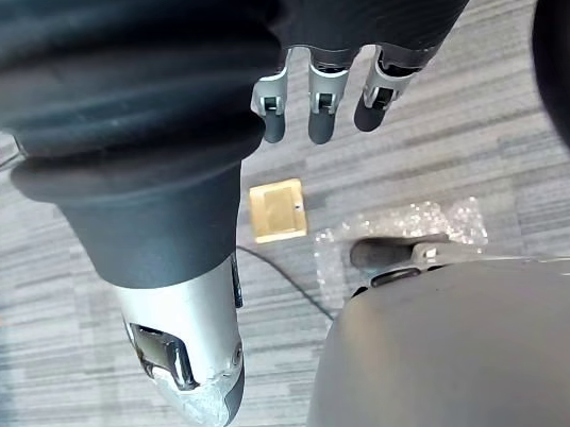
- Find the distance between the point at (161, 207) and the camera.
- Looks like 5.9 centimeters.
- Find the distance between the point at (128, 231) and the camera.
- Looks like 6.1 centimeters.
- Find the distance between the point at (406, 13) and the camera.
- Looks like 7.3 centimeters.
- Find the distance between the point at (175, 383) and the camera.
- Looks like 8.7 centimeters.
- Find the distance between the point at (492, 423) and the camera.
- Looks like 9.4 centimeters.
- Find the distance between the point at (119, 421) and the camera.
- Looks like 72.6 centimeters.
